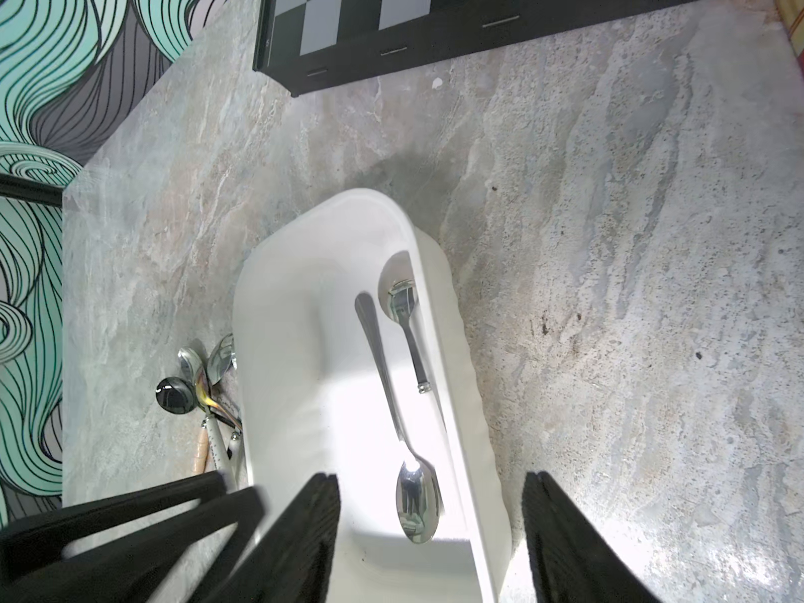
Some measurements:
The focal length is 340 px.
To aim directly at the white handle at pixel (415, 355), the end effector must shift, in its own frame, down.
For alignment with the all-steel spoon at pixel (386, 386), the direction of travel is left.
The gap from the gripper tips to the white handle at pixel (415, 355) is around 5in.
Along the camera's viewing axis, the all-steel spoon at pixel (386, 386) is 10in out.
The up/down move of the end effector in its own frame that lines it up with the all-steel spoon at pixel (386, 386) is 3in down.
